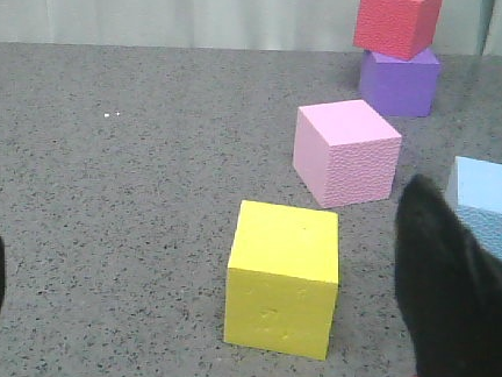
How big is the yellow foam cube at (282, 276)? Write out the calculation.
Real span ≈ 8.3 cm
Opposite edges: (272, 349), (292, 207)
Span in the image = √((292 − 272)² + (349 − 207)²) = 143 px
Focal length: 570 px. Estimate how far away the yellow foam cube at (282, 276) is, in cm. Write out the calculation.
Depth = focal length × real span ÷ span in the image = 570 × 8.3 ÷ 143 = 33.1 cm
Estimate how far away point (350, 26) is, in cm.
72.0
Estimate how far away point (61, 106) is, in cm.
59.1
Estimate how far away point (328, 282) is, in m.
0.303
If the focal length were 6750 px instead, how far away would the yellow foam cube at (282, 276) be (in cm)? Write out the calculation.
Depth = focal length × real span ÷ span in the image = 6750 × 8.3 ÷ 143 = 391.8 cm
